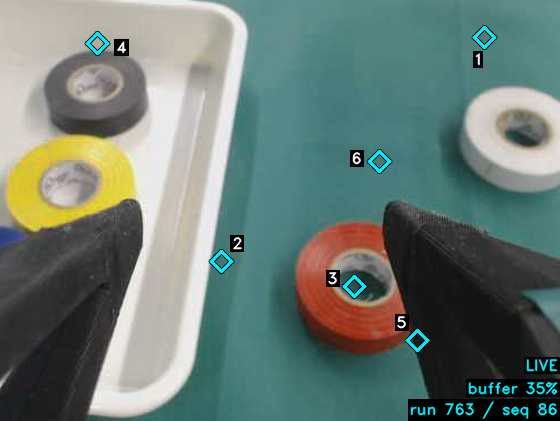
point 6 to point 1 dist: 16 cm
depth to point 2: 42 cm
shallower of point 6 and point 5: point 5
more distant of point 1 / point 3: point 1
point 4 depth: 51 cm
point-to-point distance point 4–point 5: 42 cm
